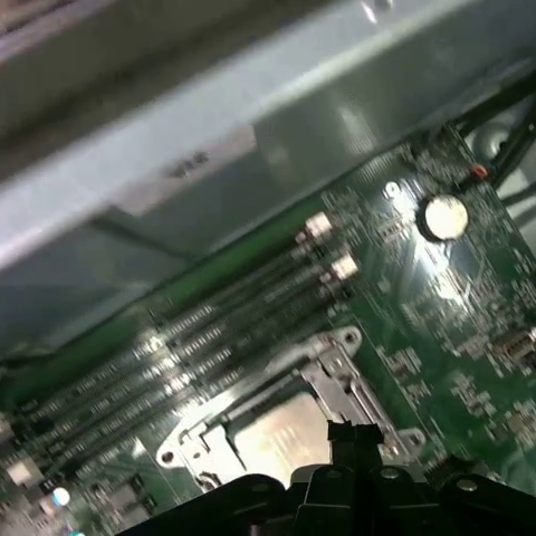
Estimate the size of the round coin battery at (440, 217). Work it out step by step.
Physical size: about 2.3 cm
Opposite edges: (418, 217), (468, 217)
Size in pixels = 468 - 418 = 50 px
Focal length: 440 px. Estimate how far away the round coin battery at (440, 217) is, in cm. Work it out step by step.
Depth = focal length * physical size / size in pixels = 440 * 2.3 / 50 = 20.2 cm
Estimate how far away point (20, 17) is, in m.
0.204
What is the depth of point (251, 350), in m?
0.196
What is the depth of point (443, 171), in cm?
21.1
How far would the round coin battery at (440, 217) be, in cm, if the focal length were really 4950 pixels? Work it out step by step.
Depth = focal length * physical size / size in pixels = 4950 * 2.3 / 50 = 227.7 cm
